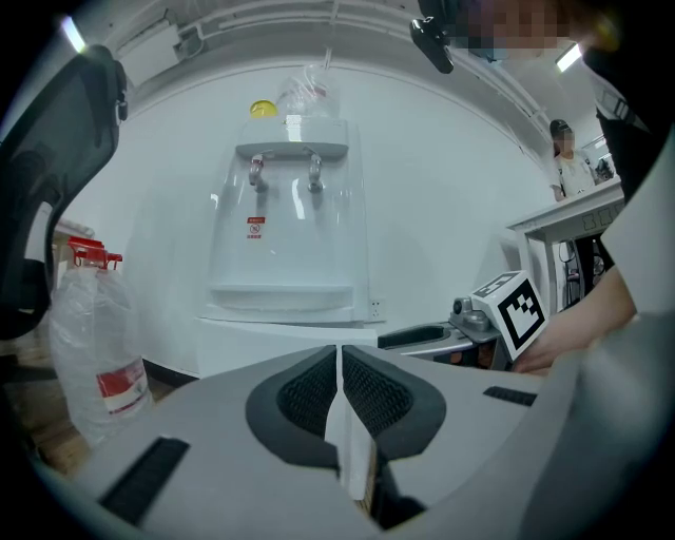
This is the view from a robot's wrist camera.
1. Depth reading at pixel (x=371, y=196)? (Unit: mm)
About 596 millimeters
2. Depth to the dispenser at (x=291, y=244), please. (Unit: mm)
About 275 millimeters
3. What is the distance between the camera and pixel (x=357, y=145)? (Unit: mm)
About 289 millimeters
4. Would you say pixel (x=462, y=211) is behind pixel (x=254, y=150), depth-wise, from the camera's view? Yes or no?
Yes
5. Based on this photo, what's the distance between the dispenser at (x=291, y=244) and pixel (x=216, y=304)? (Unit: mm)
About 161 millimeters
6. Next: pixel (x=444, y=135) or pixel (x=216, y=304), which is closer to the camera?
Pixel (x=216, y=304)
7. Guess how far pixel (x=267, y=255) is from the lens. (Unit: mm)
About 266 millimeters
